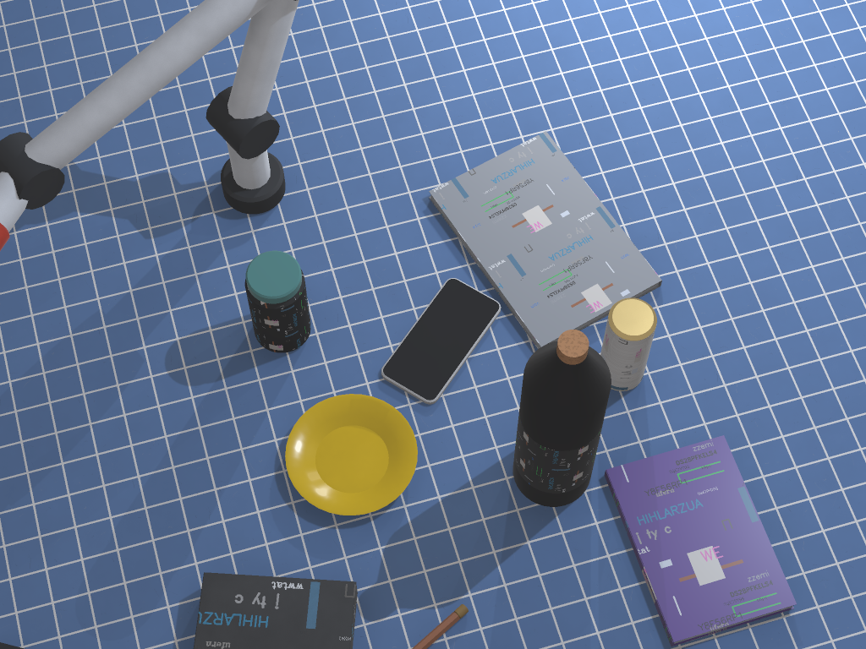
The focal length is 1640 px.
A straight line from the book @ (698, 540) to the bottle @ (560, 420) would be 0.3 m long.
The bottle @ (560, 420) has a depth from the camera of 1.6 m.
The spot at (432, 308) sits 1.9 m from the camera.
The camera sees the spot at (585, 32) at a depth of 2.1 m.
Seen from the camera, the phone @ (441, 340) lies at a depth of 1.9 m.
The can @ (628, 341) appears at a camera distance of 1.8 m.
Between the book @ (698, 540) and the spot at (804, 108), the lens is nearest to the book @ (698, 540).
